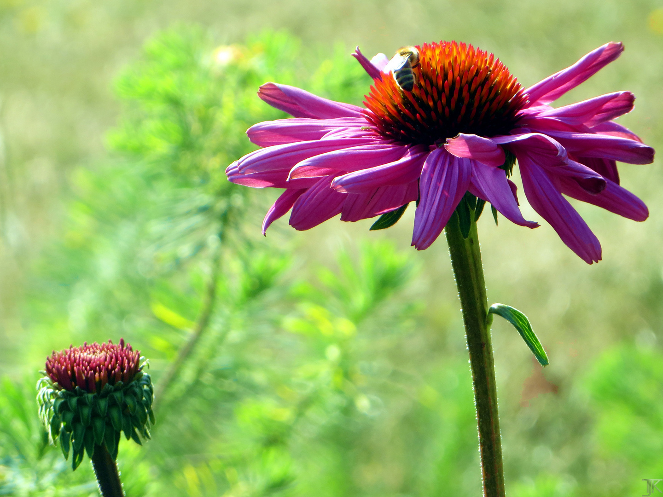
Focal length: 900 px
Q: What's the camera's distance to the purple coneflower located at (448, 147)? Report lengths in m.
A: 0.218 metres
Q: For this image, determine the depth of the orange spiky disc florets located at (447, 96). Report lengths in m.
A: 0.267 metres
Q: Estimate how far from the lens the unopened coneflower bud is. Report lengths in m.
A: 0.209 metres
